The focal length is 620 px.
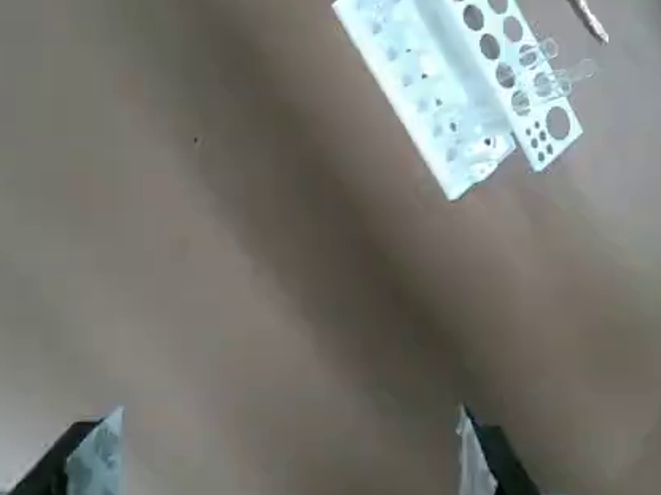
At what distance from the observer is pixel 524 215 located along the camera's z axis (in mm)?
653

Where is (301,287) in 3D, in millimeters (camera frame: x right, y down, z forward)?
(-25, 34, 535)

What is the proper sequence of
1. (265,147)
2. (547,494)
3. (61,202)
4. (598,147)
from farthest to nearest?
(598,147) > (547,494) > (265,147) > (61,202)

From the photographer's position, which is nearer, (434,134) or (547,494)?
(434,134)

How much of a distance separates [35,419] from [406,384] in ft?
1.028

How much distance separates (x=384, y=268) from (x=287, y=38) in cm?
22.4

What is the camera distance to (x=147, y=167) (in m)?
0.481

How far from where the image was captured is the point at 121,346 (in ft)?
1.533

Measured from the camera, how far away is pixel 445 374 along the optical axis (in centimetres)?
59.8

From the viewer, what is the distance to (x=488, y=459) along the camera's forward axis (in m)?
0.122

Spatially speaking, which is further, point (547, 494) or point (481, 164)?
point (547, 494)

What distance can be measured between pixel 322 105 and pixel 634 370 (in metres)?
0.477

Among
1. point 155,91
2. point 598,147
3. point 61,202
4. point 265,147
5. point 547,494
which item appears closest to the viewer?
point 61,202

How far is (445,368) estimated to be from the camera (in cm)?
59.8

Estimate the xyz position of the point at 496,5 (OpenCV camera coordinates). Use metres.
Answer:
(0.142, -0.208, 0.524)

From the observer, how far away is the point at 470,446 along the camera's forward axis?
136 millimetres

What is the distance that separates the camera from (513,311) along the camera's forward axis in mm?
639

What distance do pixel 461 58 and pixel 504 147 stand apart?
99 millimetres

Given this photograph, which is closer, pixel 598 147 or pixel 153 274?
pixel 153 274

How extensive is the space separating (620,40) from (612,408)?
17.01 inches

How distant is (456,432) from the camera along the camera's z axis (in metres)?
0.600

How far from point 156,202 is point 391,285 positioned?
0.735ft

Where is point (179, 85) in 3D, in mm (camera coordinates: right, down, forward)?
(-123, -132, 496)
